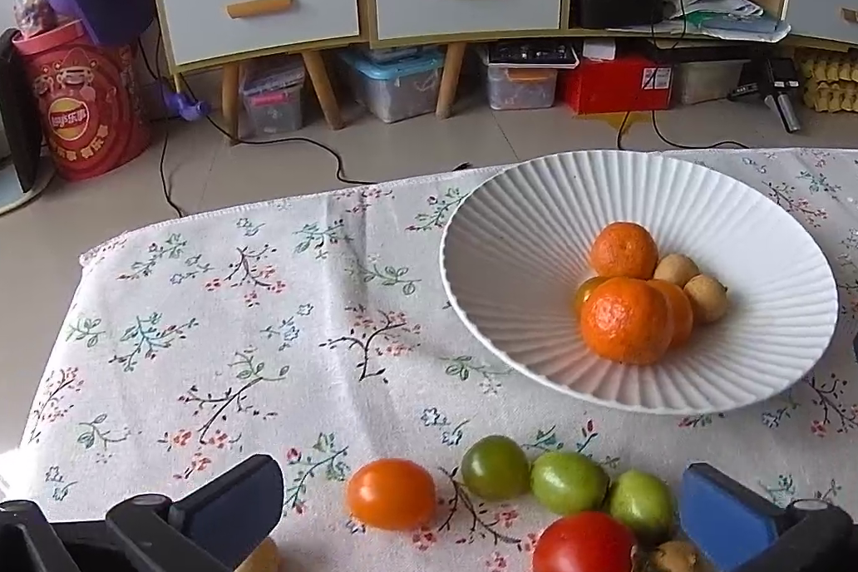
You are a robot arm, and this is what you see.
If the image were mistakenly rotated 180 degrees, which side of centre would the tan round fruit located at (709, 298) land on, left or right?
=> left
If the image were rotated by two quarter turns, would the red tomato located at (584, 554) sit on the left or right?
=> left
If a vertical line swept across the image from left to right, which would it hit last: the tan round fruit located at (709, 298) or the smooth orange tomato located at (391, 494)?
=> the tan round fruit
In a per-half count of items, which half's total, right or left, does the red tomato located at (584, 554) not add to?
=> left
